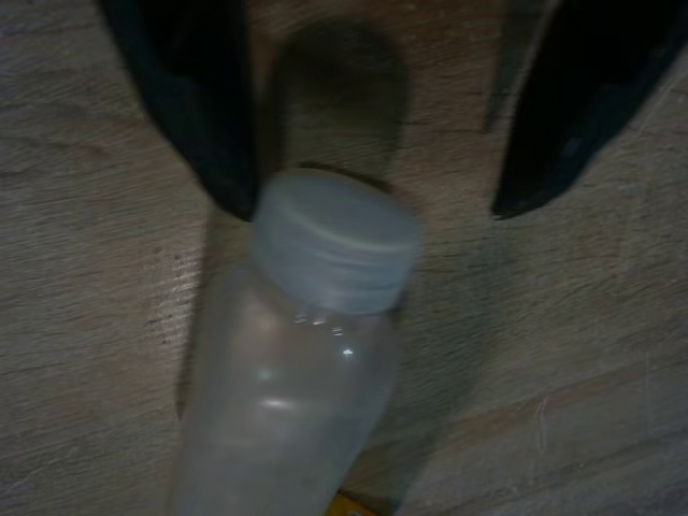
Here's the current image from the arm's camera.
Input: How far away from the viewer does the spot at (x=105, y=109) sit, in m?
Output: Looks like 0.096 metres.
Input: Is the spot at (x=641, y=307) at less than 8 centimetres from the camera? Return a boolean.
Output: False
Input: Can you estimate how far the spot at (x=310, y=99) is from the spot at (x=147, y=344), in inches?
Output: Roughly 3.5 inches.
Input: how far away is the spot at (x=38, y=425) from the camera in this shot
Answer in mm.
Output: The spot at (x=38, y=425) sits about 146 millimetres away.
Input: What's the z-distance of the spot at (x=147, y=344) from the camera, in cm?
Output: Estimated at 13.6 centimetres.
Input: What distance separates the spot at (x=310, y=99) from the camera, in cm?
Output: The spot at (x=310, y=99) sits about 10.7 centimetres away.
